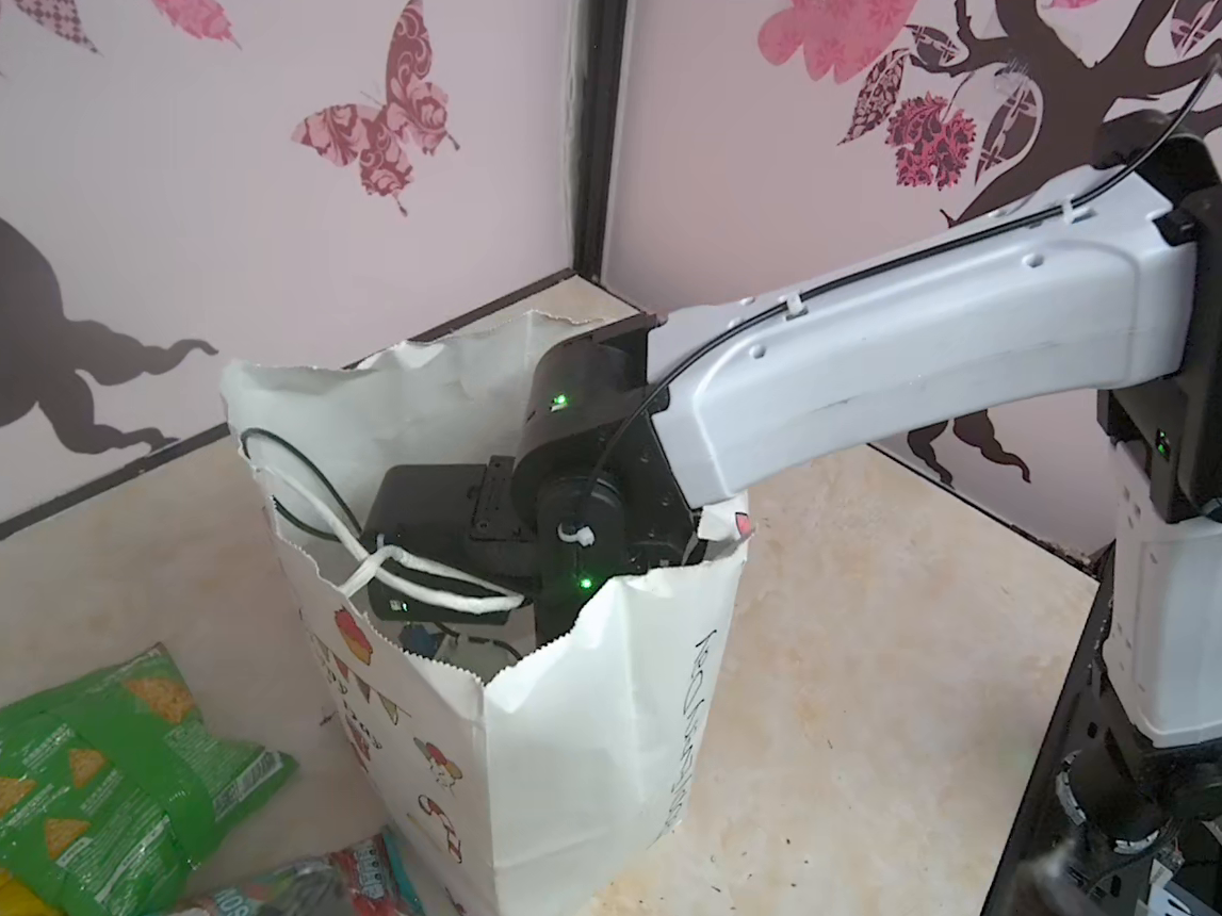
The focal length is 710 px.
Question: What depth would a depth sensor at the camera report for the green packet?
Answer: 38.7 centimetres

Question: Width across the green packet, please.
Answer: 13.0 centimetres

